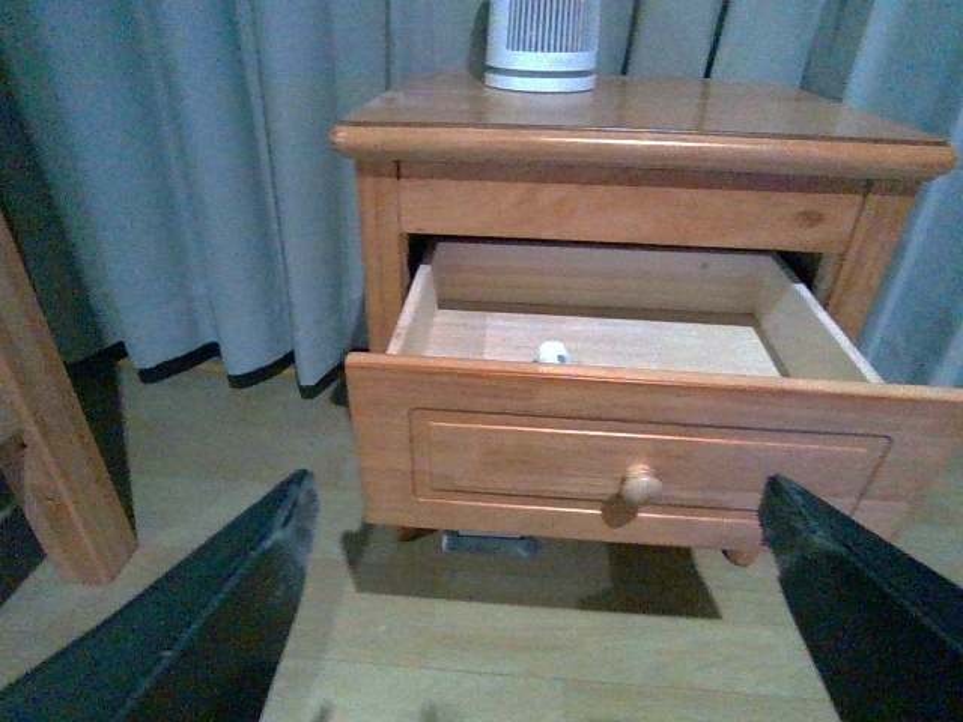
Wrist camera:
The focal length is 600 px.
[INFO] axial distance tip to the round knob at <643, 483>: 21.6 centimeters.
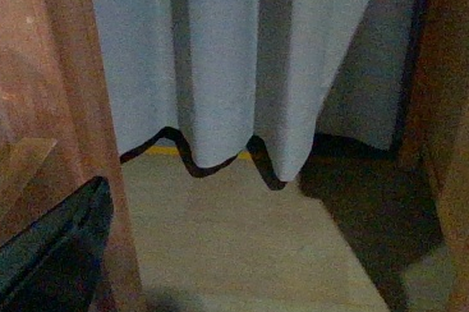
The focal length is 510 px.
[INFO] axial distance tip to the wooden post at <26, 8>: 19.0 centimeters.
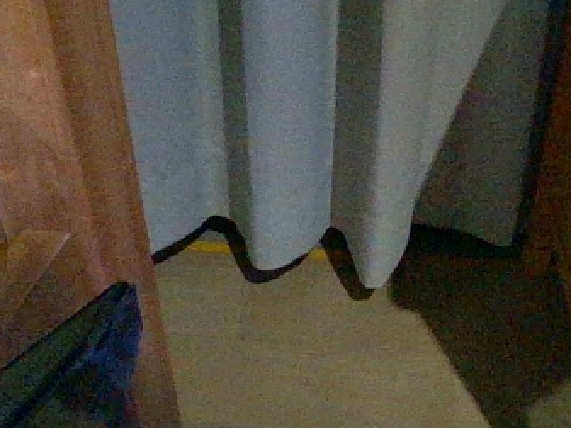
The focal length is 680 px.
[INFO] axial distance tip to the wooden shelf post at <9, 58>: 19.2 centimeters.
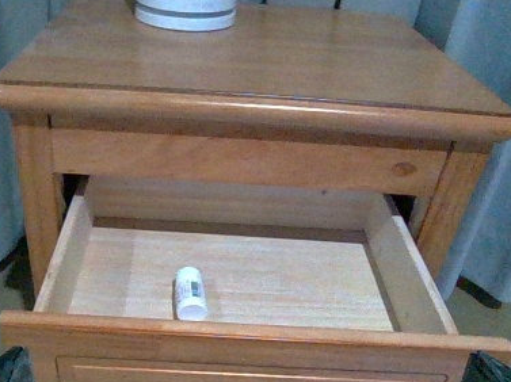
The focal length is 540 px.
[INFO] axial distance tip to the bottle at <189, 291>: 35.7 centimeters.
